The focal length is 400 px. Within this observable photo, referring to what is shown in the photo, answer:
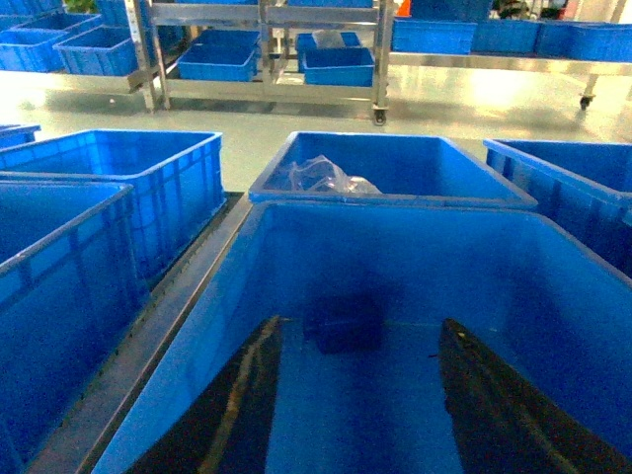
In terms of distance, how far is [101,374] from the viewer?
40.8cm

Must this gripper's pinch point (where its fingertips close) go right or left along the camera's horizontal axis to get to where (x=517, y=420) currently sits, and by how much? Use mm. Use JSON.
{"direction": "right", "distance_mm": 26}

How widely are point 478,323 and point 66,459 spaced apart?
442 mm

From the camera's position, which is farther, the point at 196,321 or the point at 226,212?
the point at 226,212

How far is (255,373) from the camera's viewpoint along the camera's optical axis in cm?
7.5

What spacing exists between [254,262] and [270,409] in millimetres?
300

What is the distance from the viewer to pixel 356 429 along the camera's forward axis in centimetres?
36.5

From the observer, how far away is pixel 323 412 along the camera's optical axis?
0.381 m

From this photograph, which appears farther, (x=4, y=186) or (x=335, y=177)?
(x=335, y=177)

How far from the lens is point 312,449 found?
345 millimetres

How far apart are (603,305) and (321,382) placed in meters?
0.266

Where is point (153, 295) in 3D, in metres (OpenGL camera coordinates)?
(-0.241, -0.068, -0.557)

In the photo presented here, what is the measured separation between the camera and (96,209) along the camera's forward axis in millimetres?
416

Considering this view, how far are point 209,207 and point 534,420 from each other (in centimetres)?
83.0

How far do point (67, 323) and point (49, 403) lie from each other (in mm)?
71

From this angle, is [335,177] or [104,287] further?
[335,177]

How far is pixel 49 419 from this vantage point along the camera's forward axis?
13.83 inches

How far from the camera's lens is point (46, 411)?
13.66 inches

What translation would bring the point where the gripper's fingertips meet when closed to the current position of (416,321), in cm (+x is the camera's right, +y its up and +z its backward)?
(10.5, -7.0, -39.8)

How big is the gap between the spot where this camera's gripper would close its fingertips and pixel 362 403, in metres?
0.321

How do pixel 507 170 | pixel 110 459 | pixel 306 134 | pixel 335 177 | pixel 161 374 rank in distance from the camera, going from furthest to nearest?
pixel 306 134
pixel 507 170
pixel 335 177
pixel 161 374
pixel 110 459

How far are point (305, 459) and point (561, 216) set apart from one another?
1.664ft

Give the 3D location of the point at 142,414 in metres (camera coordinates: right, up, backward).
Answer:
(-0.081, -0.075, -0.176)

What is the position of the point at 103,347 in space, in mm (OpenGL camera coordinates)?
(-247, -111, -439)

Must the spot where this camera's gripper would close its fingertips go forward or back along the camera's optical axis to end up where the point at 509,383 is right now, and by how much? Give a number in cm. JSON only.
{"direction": "back", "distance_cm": 2.4}

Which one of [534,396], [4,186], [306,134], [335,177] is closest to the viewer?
[534,396]

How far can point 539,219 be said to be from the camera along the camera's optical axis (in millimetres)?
425
